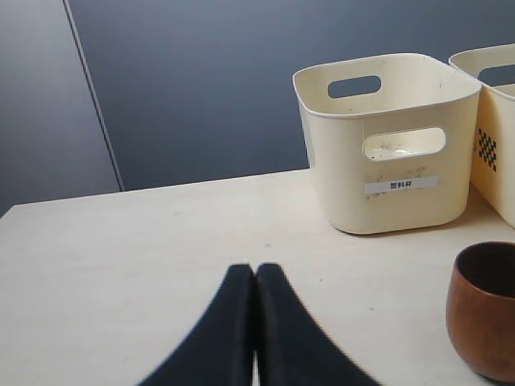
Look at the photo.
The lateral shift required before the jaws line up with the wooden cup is 20 cm to the right.
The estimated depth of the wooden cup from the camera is 37 cm.
